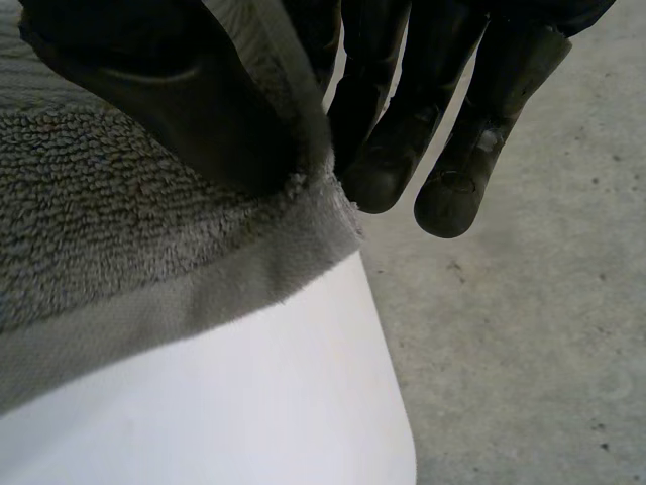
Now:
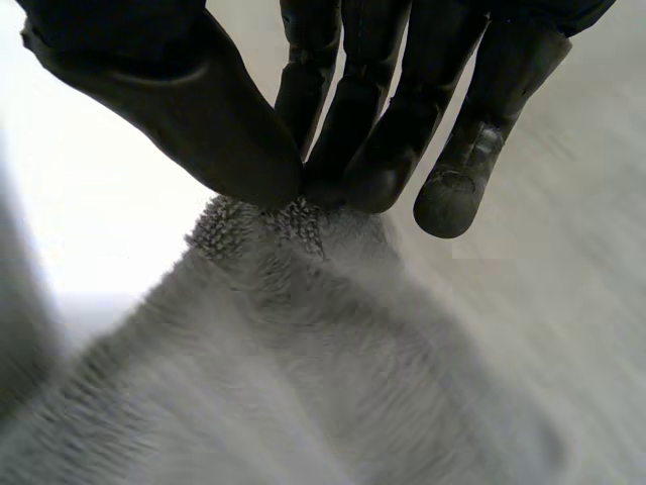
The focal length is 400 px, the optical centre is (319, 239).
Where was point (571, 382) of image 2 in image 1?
[630, 155]
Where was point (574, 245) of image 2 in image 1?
out of view
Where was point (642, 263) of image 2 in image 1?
out of view
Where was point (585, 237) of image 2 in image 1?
out of view
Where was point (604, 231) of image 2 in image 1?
out of view
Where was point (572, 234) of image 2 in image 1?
out of view
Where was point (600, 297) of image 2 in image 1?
out of view
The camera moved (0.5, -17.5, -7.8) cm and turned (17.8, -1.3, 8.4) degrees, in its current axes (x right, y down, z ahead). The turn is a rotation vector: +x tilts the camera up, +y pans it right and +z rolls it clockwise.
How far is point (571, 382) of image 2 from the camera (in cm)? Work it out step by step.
In image 1: (630, 155)
Lens distortion: small
Without the rotation = (630, 155) rotated by (-17.8, 1.3, -8.4) degrees = (628, 235)
Disparity in y = 235 − 382 = -147 px
Pixels from centre = 235 − 239 = -4 px
Depth = (focal length × move down − pixels from centre × move ahead) / disparity = (400 × (-17.5) − (-4) × (-7.8)) / (-147) = (-7000 − 31.2) / (-147) = -7031.2 / (-147) = 47.8 cm
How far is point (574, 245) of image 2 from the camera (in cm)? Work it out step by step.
In image 1: out of view, so can't triangulate
Estimated depth ≈ 48.0 cm
